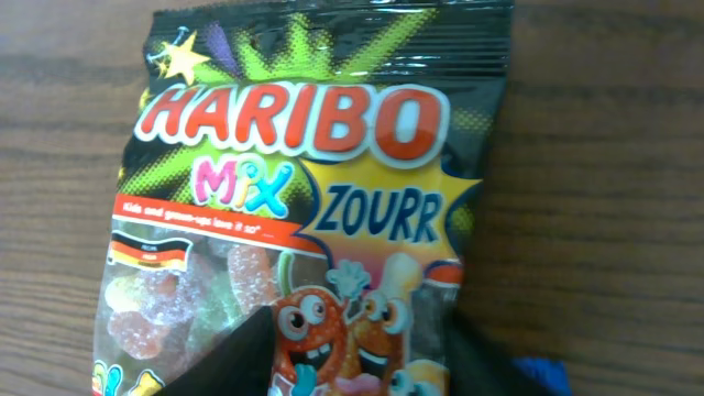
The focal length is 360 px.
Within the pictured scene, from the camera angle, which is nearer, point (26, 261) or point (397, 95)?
point (397, 95)

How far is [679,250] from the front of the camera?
83 mm

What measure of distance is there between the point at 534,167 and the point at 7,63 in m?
0.216

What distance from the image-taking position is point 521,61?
9.1cm

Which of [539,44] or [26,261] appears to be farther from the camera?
[26,261]

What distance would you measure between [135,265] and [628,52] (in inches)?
5.37

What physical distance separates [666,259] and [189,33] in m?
0.140

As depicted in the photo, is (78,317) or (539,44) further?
(78,317)

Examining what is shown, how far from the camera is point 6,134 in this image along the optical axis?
0.160m

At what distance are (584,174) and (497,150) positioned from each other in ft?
0.070

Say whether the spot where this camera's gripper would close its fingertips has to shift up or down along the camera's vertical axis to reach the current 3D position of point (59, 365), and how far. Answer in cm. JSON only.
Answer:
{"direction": "down", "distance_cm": 4.2}

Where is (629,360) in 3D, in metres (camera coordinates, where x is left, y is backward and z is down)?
(-0.068, -0.088, 0.040)

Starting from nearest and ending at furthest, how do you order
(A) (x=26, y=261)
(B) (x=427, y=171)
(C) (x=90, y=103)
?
(B) (x=427, y=171)
(C) (x=90, y=103)
(A) (x=26, y=261)

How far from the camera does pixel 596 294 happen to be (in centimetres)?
8.9

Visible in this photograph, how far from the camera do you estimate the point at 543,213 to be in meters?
0.092

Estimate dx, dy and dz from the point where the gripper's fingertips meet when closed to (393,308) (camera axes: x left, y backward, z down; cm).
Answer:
(-0.9, 1.8, -1.0)

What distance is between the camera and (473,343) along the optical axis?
7.1 cm

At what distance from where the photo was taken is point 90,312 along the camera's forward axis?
5.94 inches

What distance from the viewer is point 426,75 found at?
0.087 m

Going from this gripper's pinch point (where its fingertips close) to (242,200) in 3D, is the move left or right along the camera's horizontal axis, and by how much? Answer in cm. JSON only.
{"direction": "left", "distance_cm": 2.7}

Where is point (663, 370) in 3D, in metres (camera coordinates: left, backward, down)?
(-0.075, -0.086, 0.042)

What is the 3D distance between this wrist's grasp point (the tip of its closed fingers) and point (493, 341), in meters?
0.040

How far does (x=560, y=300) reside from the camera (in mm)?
92

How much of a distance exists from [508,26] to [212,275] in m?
0.097

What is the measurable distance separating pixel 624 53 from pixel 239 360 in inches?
4.26

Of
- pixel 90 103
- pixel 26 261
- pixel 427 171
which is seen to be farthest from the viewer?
pixel 26 261

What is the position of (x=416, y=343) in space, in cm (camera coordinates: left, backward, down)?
(-1.3, -7.7, 3.2)
